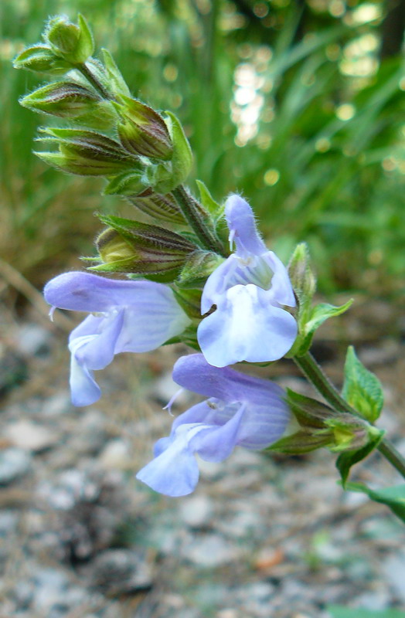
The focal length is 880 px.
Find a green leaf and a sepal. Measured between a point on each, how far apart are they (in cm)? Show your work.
Green leaf: at (362, 388), depth ≈ 14.3 cm
Sepal: at (326, 430), depth ≈ 13.0 cm
Difference in the image plane ≈ 0.9 cm
Depth difference = 14.3 - 13.0 = 1.3 cm
Distance = √(difference in the image plane² + depth difference²) = √(0.9² + 1.3²) = 1.6 cm
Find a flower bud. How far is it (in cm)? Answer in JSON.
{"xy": [141, 249], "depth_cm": 12.5}
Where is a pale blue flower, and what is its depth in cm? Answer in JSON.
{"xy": [246, 298], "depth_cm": 11.4}
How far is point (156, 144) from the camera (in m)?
0.119
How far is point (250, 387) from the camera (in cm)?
13.1
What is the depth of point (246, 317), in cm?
11.1
